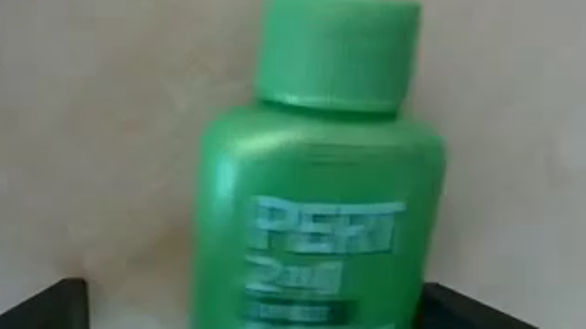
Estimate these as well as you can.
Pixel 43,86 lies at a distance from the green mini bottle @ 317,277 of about 0.052 meters.
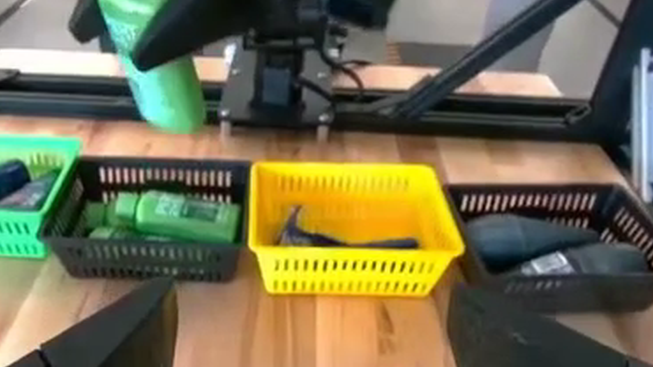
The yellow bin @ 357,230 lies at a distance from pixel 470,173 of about 0.157 meters.
